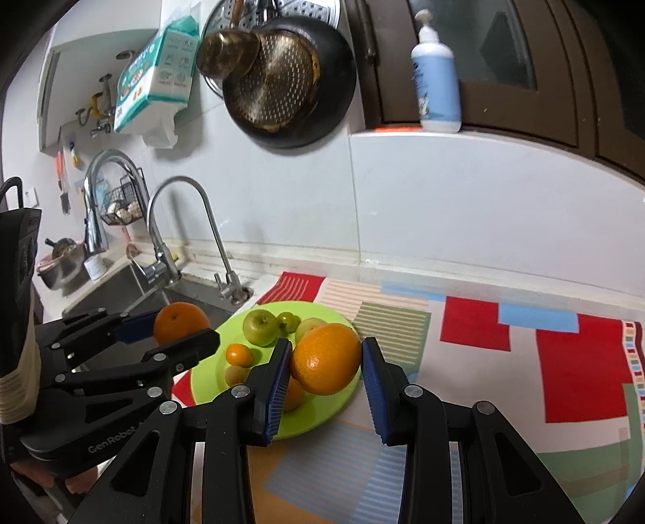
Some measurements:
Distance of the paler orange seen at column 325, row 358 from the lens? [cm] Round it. ~10 centimeters.
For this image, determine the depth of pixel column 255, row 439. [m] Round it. ~0.06 meters.
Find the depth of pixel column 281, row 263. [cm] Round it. ~48 centimeters.
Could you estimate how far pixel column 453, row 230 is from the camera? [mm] ~315 millimeters.
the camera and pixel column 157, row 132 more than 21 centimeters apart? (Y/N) Y.
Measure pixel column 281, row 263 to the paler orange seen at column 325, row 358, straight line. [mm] ~389 millimeters.
